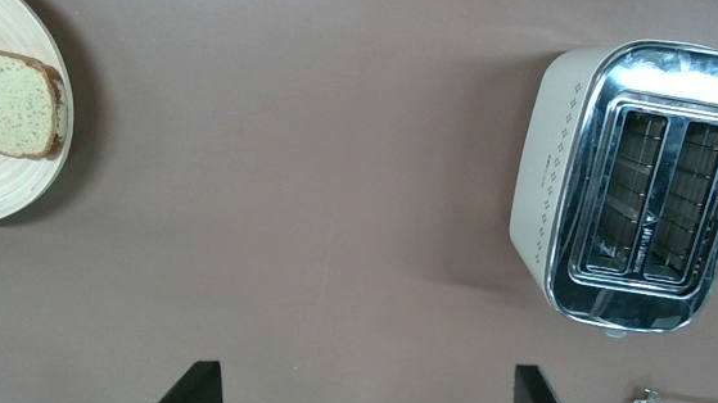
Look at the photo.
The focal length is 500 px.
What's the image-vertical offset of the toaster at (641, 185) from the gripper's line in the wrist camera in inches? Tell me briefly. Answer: Offset is 1.5 inches up.
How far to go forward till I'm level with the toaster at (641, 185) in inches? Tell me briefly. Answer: Roughly 10.5 inches.
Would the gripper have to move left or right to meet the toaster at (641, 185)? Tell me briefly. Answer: Easy: right.
